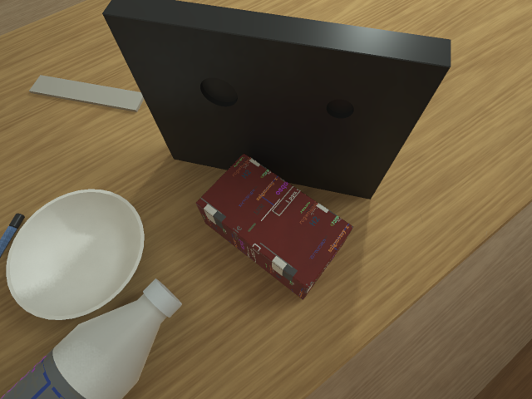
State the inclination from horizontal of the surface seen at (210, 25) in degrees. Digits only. 1
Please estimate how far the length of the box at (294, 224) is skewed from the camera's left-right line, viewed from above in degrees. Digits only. 38
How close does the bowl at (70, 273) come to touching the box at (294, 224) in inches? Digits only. 2.0
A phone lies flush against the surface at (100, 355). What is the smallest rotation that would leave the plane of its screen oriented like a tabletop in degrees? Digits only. 28
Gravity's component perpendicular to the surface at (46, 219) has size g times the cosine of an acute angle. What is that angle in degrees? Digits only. 56
